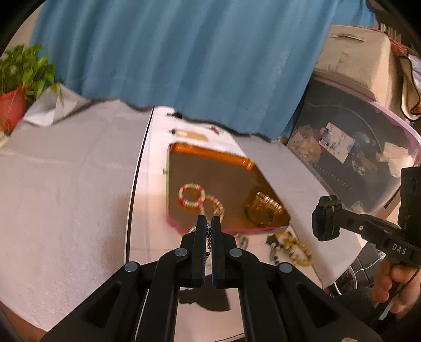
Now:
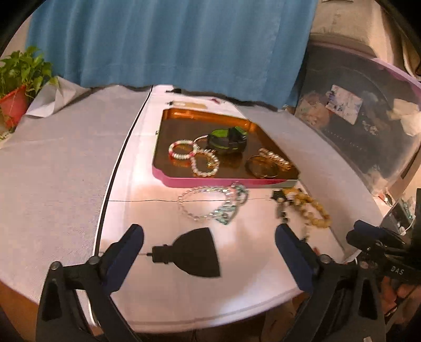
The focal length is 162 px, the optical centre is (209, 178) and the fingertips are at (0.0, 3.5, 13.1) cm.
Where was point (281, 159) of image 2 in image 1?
[275, 203]
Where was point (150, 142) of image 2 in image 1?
[159, 183]
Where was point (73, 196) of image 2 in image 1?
[88, 240]
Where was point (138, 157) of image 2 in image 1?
[150, 201]
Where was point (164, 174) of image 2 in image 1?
[178, 225]
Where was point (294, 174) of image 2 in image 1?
[285, 219]
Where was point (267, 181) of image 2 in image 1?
[263, 228]
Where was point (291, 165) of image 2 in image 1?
[284, 209]
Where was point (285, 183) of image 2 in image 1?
[278, 229]
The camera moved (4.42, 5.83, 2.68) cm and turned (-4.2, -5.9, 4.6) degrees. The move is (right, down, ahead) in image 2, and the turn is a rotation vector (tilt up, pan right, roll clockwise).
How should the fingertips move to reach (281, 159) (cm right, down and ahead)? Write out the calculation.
In image 1: (275, 203)
Lens distortion: too large to triangulate
Depth ~ 30.5 cm
Right of the camera ~ 14.8 cm
Down from the camera ~ -3.9 cm
Offset = (right, down, depth) - fingertips = (14.8, -3.9, 30.5) - (0.0, 3.5, 13.1) = (14.8, -7.4, 17.4) cm
Would the fingertips close on that exact spot? no
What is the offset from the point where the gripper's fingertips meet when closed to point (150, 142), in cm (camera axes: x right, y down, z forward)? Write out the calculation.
In image 1: (159, 183)
Lens distortion: too large to triangulate
Depth ~ 27.7 cm
Right of the camera ~ -10.7 cm
Down from the camera ~ -6.5 cm
Offset = (right, down, depth) - fingertips = (-10.7, -6.5, 27.7) - (0.0, 3.5, 13.1) = (-10.7, -10.0, 14.6) cm
Would the fingertips close on that exact spot? no
